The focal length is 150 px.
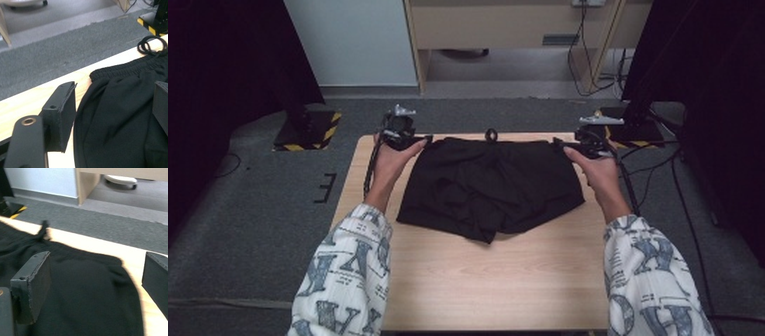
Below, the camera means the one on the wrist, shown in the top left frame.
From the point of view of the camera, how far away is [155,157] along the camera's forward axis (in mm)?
212

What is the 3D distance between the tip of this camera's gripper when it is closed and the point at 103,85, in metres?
0.145

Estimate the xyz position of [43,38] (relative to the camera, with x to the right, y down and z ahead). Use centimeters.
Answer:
(-34.2, -38.2, 132.3)

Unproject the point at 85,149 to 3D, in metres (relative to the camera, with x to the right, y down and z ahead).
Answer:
(0.002, 0.095, 0.220)

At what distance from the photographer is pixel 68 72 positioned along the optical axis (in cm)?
109.6

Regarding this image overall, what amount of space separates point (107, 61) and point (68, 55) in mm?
892

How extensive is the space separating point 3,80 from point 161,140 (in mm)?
1112

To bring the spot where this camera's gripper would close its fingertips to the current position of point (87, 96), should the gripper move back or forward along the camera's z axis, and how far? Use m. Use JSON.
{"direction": "forward", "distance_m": 0.132}

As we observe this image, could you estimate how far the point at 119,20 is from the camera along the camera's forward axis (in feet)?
4.606

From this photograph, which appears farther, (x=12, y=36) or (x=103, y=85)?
(x=12, y=36)

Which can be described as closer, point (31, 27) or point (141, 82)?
point (141, 82)

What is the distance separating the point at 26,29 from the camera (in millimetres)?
1408

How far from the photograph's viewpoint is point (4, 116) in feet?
0.912

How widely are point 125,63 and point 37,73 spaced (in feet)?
2.972

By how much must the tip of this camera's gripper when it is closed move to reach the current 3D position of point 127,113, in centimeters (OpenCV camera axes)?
(4.8, 3.9, 12.2)

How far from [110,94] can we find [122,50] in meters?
1.014

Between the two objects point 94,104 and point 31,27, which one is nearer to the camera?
point 94,104

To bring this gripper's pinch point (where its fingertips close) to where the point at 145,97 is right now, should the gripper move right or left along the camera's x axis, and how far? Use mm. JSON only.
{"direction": "right", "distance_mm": 83}

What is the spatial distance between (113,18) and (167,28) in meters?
0.495

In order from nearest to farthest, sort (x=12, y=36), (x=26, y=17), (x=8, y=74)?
(x=8, y=74) → (x=12, y=36) → (x=26, y=17)

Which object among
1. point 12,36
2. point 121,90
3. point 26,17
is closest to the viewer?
point 121,90

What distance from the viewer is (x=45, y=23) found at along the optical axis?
4.739ft

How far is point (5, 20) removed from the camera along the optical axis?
151.5 cm

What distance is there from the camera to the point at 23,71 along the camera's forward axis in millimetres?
1137

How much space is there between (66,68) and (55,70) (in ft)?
0.265

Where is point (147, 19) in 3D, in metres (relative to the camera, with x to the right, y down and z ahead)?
(0.586, -0.599, 1.349)

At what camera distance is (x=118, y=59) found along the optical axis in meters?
0.333
